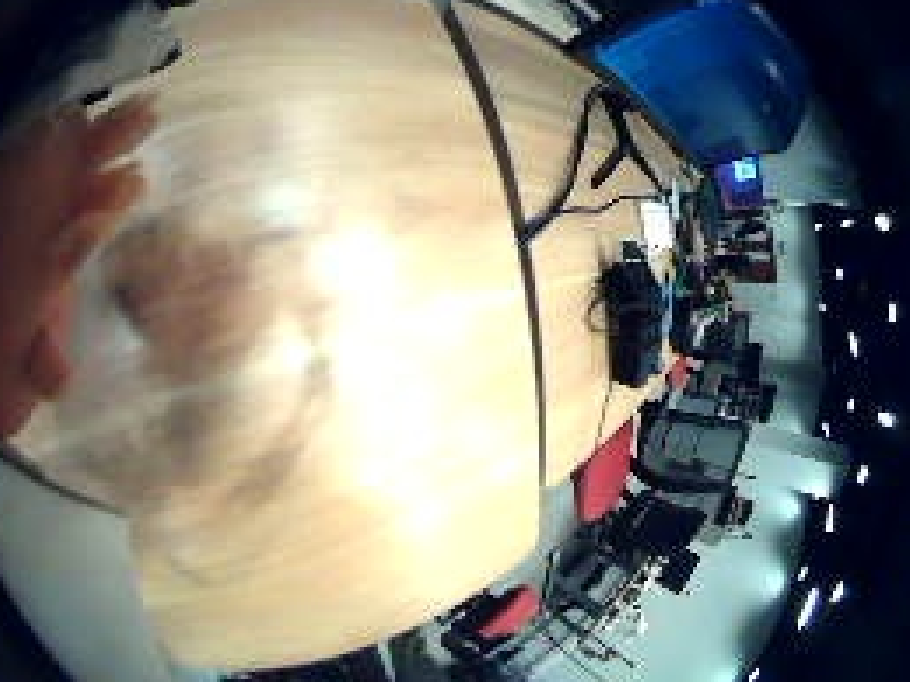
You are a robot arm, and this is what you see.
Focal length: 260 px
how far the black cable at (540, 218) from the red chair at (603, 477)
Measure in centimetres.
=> 110.8 cm.
